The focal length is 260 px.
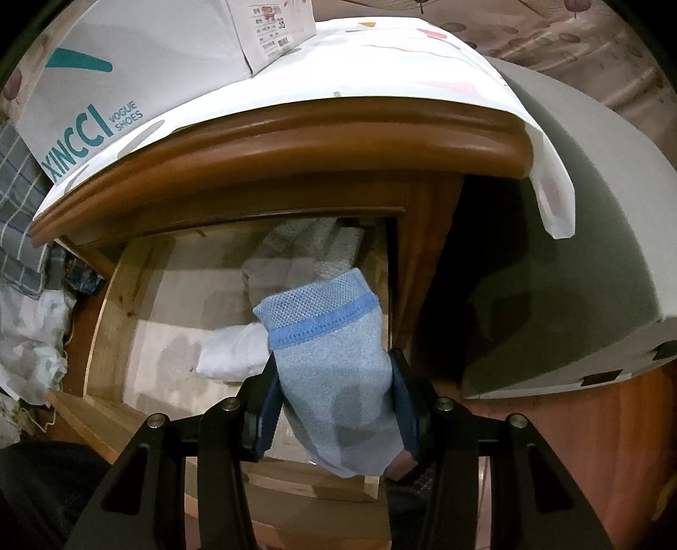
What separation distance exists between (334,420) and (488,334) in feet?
0.850

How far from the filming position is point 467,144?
70 millimetres

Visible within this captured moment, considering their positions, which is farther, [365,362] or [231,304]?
[231,304]

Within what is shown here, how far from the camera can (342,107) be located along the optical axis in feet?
0.224

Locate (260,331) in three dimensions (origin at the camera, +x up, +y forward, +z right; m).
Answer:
(-0.039, 0.226, -0.070)

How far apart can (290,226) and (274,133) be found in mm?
191

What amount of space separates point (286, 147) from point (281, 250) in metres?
0.182

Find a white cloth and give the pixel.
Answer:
(381, 64)

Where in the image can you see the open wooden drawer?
(106, 330)

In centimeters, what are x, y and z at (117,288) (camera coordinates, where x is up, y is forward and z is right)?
(-0.1, 26.8, -30.6)

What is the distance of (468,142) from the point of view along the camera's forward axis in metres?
0.070

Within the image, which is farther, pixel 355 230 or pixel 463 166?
pixel 355 230

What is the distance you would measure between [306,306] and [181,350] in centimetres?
26.6

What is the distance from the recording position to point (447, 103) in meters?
0.060

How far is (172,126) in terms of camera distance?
8.0 cm

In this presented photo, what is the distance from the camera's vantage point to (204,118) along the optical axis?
0.074 m

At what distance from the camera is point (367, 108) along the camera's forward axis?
6.8 centimetres

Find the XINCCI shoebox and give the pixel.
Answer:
(127, 76)

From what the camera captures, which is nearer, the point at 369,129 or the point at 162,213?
the point at 369,129

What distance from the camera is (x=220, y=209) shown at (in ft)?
0.500

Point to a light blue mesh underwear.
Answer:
[334,364]
